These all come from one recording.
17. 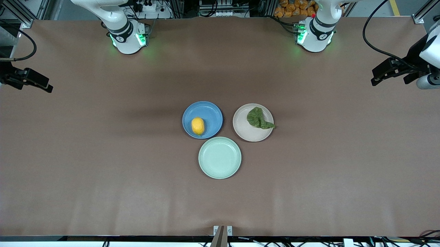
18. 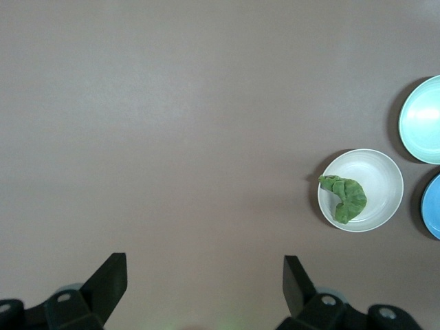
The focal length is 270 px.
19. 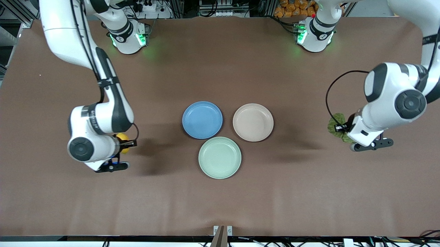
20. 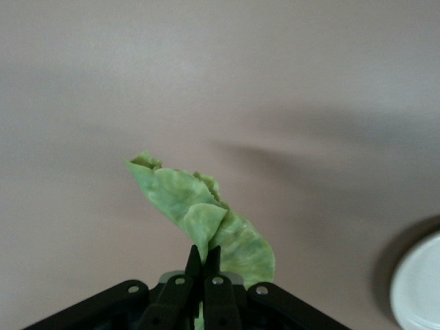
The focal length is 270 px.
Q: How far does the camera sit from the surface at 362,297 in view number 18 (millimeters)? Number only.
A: 678
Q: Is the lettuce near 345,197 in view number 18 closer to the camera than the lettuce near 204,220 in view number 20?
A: no
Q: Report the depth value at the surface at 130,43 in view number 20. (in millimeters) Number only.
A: 316
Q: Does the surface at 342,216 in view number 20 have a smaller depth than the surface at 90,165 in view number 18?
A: yes
